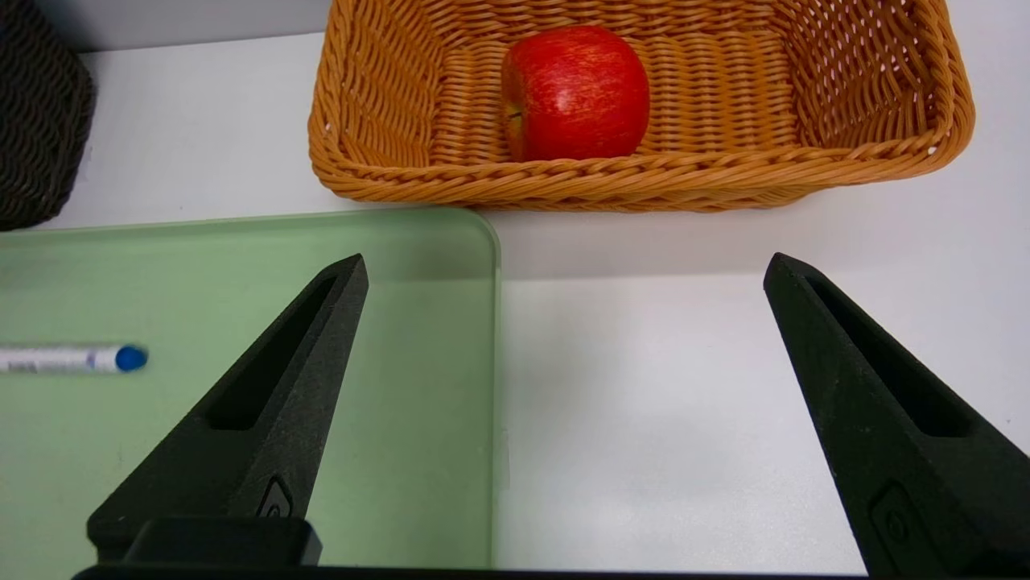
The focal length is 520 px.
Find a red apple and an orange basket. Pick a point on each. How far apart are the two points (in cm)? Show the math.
Red apple: at (576, 93), depth ≈ 24.5 cm
Orange basket: at (643, 173), depth ≈ 22.4 cm
Offset across the image ≈ 5.0 cm
Depth offset = 24.5 - 22.4 = 2.1 cm
Straight-line distance = √(offset across the image² + depth offset²) = √(5.0² + 2.1²) = 5.4 cm
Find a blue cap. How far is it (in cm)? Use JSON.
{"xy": [131, 358], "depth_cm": 31.2}
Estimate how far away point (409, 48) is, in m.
0.328
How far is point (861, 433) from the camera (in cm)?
8.0
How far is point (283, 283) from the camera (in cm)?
32.4
